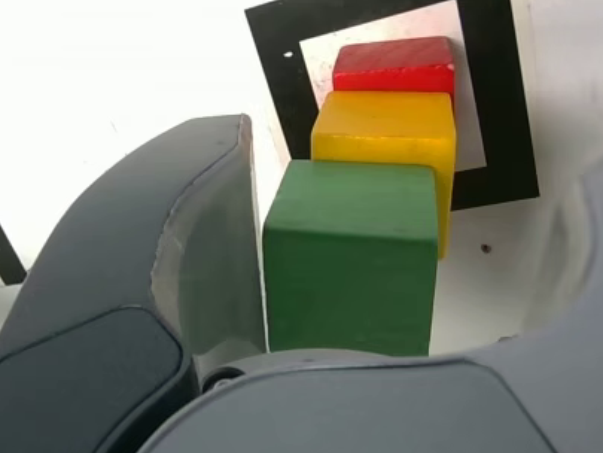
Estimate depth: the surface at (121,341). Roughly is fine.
3 inches
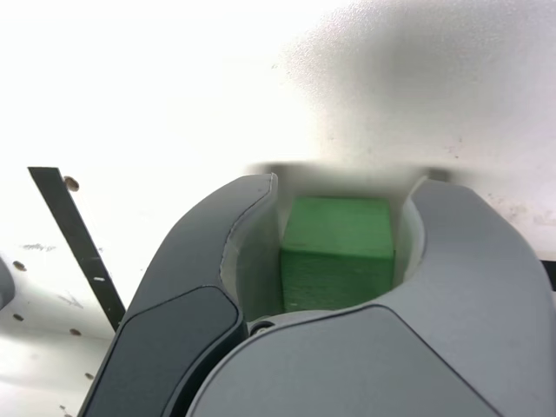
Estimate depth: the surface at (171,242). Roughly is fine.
4 inches
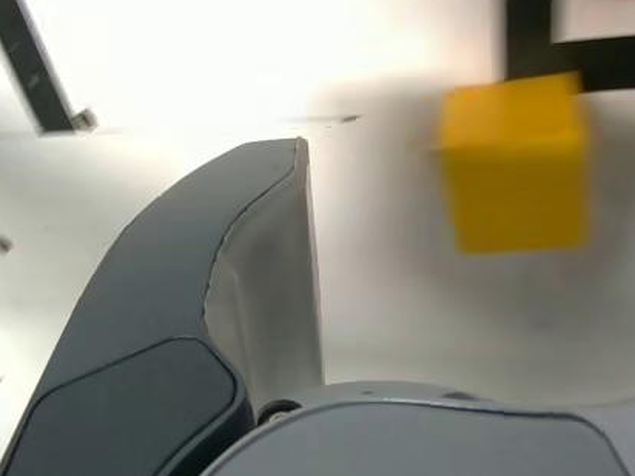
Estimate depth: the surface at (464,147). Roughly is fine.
7 inches
